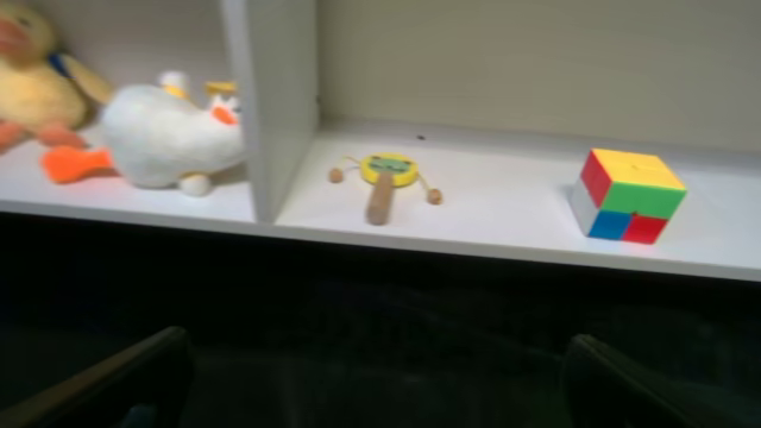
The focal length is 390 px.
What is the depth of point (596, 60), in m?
0.39
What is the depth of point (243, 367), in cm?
29.2
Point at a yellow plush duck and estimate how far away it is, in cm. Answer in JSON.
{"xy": [45, 79], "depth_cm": 34.7}
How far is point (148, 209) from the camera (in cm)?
28.8
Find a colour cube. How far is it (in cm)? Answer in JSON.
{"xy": [630, 192], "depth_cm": 26.2}
